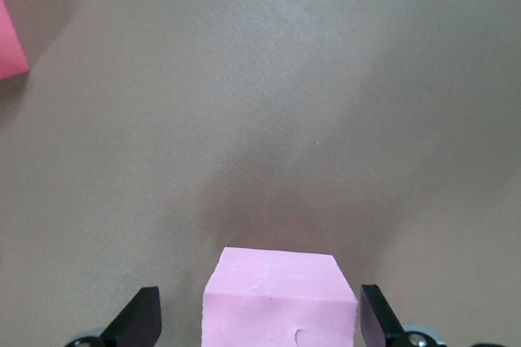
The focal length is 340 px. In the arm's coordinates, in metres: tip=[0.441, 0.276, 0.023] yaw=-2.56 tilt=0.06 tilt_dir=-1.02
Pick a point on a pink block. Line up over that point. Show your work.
Pink block: pixel (279, 315)
Going straight down, the gripper lands at: (260, 291)
Error right in the picture ≈ 0.009 m
Error up in the picture ≈ 0.003 m
Picture right, in the arm's axes = (cos(yaw), sin(yaw)) = (cos(-2.56), sin(-2.56)) = (-0.836, -0.549)
Picture up, in the arm's axes = (-sin(yaw), cos(yaw)) = (0.549, -0.836)
Move = error right * picture right + error up * picture up = 0.009 * (-0.836, -0.549) + 0.003 * (0.549, -0.836) = (-0.006, -0.007) m
Target = tip + move = (0.441, 0.276) + (-0.006, -0.007) = (0.435, 0.269) m
Length of the move = sqrt((-0.006)^2 + (-0.007)^2) = 0.009 m
Lined up already (within 0.02 m)? 0.009 < 0.02, so yes
